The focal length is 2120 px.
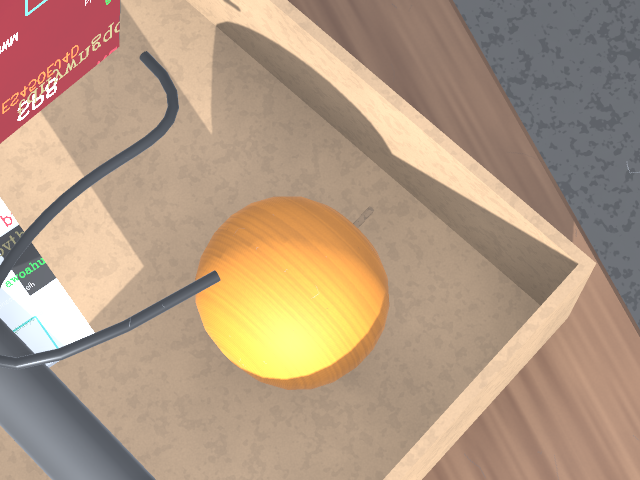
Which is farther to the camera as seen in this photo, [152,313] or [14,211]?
[14,211]

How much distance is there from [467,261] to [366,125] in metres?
0.07

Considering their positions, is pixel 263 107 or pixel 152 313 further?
pixel 263 107

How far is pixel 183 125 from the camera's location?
80.0 cm

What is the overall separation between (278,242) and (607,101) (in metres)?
1.08

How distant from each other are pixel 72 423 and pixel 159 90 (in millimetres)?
157

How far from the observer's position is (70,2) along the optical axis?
2.315 feet

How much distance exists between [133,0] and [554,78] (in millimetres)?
987

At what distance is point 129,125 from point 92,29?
3.02 inches

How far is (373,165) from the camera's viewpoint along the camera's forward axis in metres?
0.80

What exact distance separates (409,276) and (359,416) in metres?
0.06

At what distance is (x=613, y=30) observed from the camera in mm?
1776

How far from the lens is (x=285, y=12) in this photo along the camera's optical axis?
736 mm

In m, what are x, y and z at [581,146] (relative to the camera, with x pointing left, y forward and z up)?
(-0.215, 1.747, 0.077)

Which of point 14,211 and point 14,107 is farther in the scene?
point 14,211

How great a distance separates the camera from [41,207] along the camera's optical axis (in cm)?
79.0

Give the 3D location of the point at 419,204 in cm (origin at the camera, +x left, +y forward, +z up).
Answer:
(-3.7, 79.2, 1.3)

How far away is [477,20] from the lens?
1.78 metres

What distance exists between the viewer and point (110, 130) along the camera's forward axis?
31.45 inches

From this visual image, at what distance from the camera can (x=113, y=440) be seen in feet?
2.32

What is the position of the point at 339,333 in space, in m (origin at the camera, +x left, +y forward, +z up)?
(-0.007, 0.719, -0.032)
